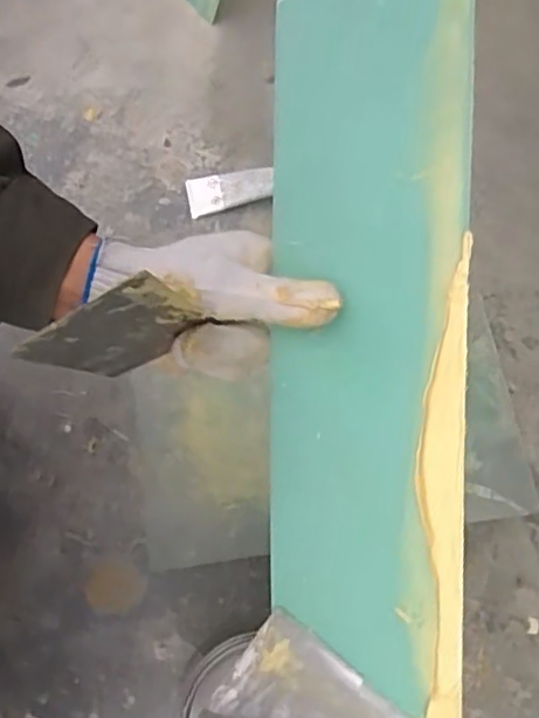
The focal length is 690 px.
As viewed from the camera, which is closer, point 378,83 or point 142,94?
point 378,83

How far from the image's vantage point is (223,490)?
74.2 centimetres

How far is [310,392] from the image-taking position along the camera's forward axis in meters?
0.376

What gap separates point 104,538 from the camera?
72.5 cm

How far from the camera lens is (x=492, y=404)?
2.569ft

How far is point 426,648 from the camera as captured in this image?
363mm

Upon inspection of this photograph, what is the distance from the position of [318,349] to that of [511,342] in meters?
0.512

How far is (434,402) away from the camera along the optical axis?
348 millimetres

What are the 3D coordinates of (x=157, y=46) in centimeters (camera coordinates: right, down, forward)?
(-14.9, -41.2, 91.7)

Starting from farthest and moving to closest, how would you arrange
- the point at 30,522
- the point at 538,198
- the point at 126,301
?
the point at 538,198 > the point at 30,522 > the point at 126,301

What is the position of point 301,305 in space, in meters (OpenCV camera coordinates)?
(0.016, -0.027, 0.356)

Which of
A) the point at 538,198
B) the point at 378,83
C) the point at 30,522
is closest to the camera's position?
the point at 378,83

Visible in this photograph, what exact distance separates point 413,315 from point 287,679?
0.695ft

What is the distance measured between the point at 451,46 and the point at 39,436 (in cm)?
57.6

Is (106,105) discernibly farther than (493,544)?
Yes

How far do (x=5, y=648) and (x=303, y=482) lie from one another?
1.553 ft

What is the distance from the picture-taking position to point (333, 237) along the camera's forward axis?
1.212 feet

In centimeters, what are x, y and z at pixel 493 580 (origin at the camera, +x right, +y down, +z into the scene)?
(23.8, 23.6, 74.2)

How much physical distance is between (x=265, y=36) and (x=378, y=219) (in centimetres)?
67.0

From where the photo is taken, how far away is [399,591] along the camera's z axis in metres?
0.367

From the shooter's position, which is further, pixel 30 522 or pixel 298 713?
pixel 30 522

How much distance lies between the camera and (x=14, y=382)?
76.1cm

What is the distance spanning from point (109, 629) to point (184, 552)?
0.107 m
